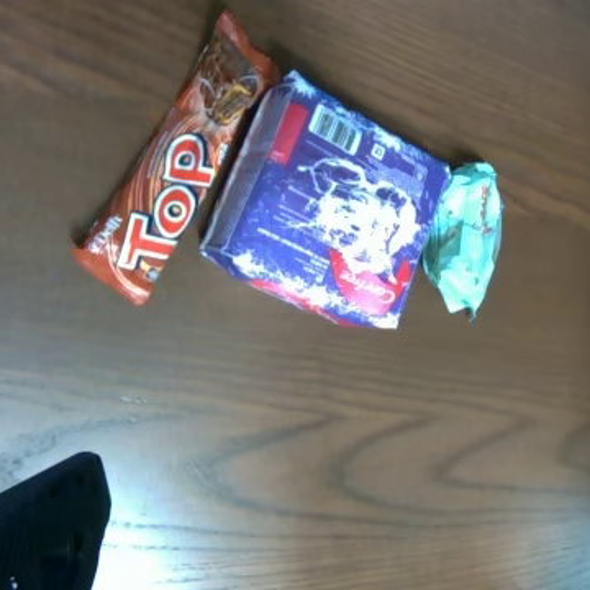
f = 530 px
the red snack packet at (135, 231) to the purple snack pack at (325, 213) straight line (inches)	4.3
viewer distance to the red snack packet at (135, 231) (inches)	11.9
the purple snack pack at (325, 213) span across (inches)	5.1
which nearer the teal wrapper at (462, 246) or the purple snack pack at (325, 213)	purple snack pack
